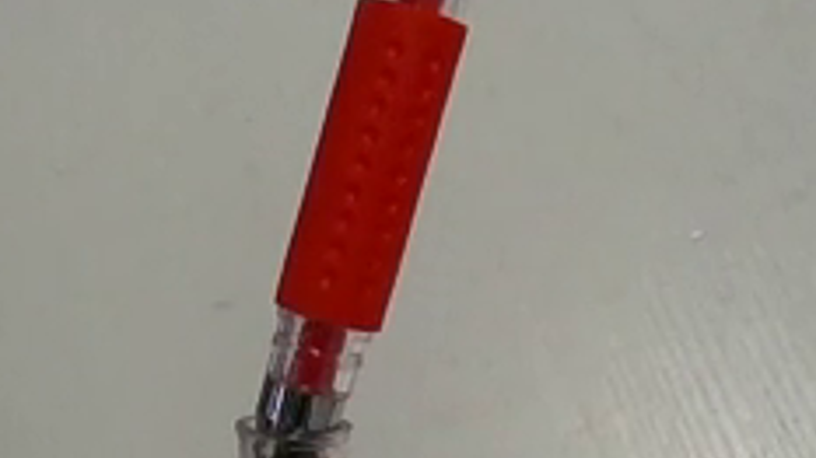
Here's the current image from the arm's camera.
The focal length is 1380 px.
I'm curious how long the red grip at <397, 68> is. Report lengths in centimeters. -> 2.8 cm
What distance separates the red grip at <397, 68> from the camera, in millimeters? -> 118 mm
